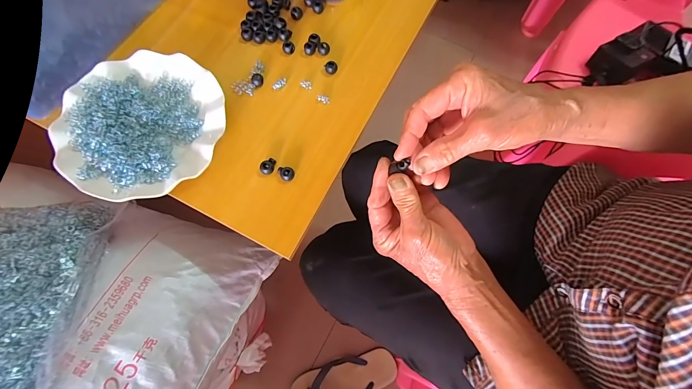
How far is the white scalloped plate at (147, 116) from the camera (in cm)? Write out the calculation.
Endpoints: (49, 125), (226, 125)
Real size ≈ 20.3 cm
Size in the image = 226 − 49 = 177 px
Focal length ≈ 320 px
Distance = focal length × real size ÷ size in the image = 320 × 20.3 ÷ 177 = 36.7 cm
